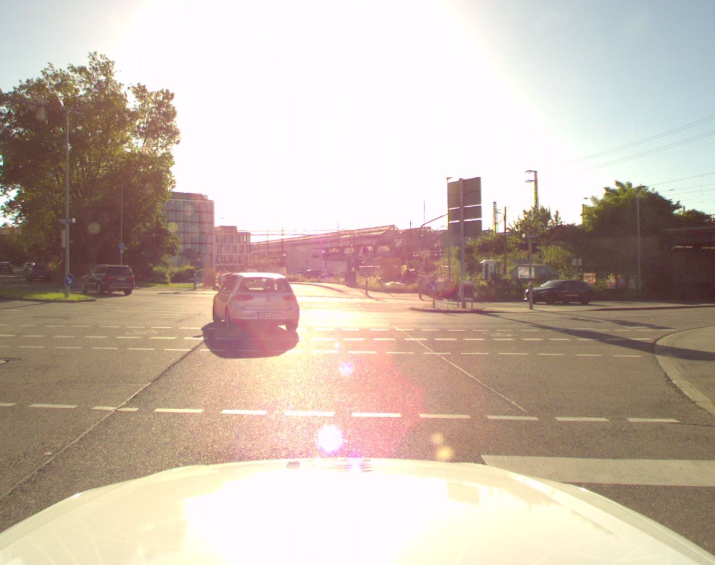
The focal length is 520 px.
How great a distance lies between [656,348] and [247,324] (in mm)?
8705

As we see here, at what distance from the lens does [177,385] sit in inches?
264

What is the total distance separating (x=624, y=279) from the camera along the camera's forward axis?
41931mm

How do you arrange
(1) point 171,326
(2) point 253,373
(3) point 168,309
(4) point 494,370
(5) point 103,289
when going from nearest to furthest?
(2) point 253,373 < (4) point 494,370 < (1) point 171,326 < (3) point 168,309 < (5) point 103,289

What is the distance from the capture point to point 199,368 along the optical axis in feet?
25.5

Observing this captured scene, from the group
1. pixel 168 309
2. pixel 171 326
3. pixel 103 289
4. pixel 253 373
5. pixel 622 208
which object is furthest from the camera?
pixel 622 208

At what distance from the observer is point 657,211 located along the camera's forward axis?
45593 mm

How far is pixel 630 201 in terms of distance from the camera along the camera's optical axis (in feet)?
151

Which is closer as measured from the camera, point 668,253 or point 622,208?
point 668,253

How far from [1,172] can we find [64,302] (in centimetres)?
3348

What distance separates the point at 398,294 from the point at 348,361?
31820 mm

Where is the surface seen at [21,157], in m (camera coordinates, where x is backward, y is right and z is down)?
(-40.18, -27.59, -10.10)

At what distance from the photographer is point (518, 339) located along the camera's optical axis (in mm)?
12011

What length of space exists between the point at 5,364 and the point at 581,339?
11556 millimetres

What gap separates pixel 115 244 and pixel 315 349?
46306 millimetres

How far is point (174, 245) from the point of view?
52.6 m

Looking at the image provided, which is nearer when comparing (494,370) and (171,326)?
(494,370)

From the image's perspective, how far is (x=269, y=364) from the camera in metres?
8.35

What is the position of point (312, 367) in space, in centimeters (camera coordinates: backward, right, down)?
(-805, -72, 128)

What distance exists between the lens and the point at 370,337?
11860 mm

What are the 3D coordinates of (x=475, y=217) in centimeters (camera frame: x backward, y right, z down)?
(-2347, 516, -290)

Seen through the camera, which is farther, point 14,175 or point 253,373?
point 14,175

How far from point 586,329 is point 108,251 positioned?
45.6 metres
